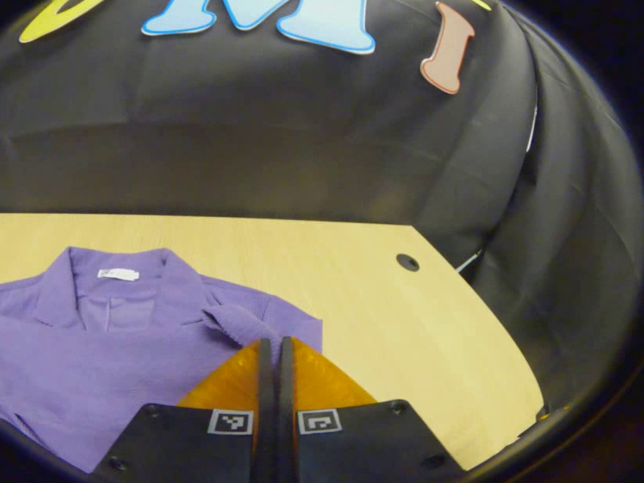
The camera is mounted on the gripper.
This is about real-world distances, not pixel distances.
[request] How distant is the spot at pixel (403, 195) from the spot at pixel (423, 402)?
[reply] About 469 mm apart.
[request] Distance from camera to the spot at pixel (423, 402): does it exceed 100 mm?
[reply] Yes
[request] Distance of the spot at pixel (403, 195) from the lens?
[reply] The depth is 548 mm.
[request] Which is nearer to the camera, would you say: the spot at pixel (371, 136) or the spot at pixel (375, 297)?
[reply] the spot at pixel (375, 297)
